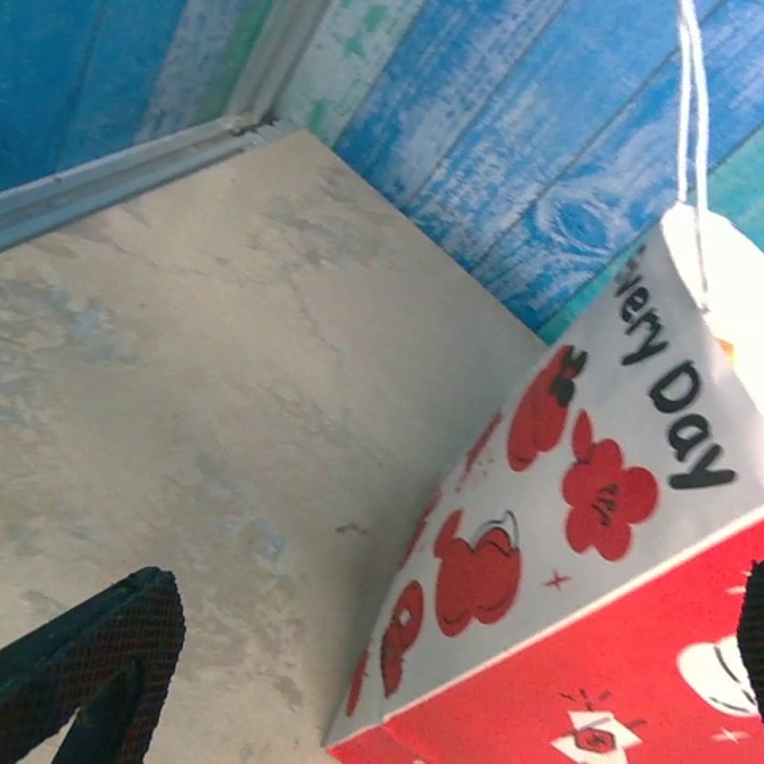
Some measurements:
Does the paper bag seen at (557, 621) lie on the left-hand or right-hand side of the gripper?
right

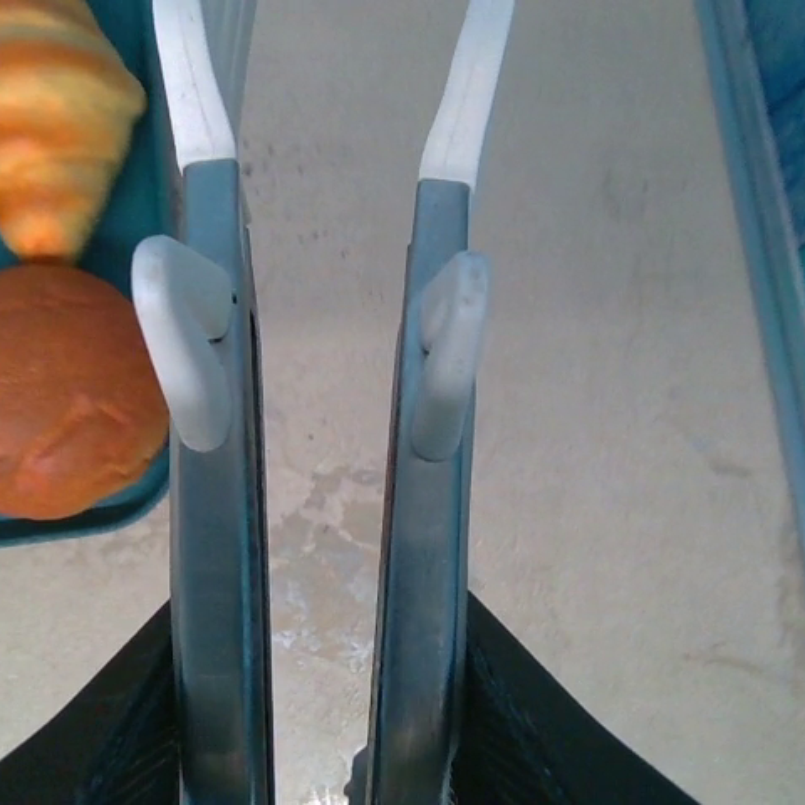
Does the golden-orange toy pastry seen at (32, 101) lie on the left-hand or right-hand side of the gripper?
left

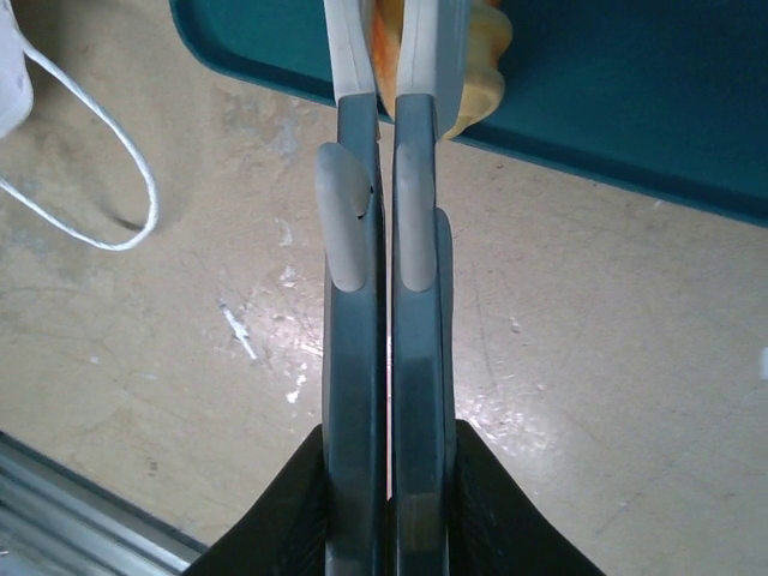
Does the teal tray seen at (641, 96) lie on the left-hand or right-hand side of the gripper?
right

